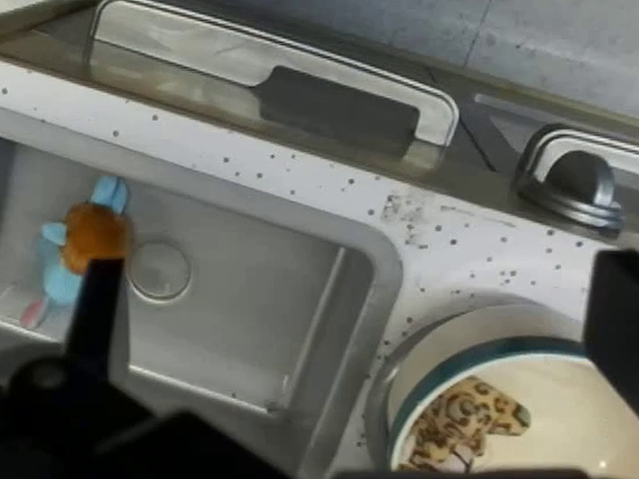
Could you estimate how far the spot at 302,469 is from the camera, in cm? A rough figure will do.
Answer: Roughly 48 centimetres from the viewpoint.
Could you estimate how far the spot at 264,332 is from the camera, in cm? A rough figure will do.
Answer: Roughly 53 centimetres from the viewpoint.
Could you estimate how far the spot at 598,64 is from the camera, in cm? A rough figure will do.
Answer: Roughly 94 centimetres from the viewpoint.
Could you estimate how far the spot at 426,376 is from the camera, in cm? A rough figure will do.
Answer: Roughly 39 centimetres from the viewpoint.
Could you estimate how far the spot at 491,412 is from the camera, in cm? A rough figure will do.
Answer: Roughly 41 centimetres from the viewpoint.
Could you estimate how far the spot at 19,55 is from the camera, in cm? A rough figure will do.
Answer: Roughly 43 centimetres from the viewpoint.
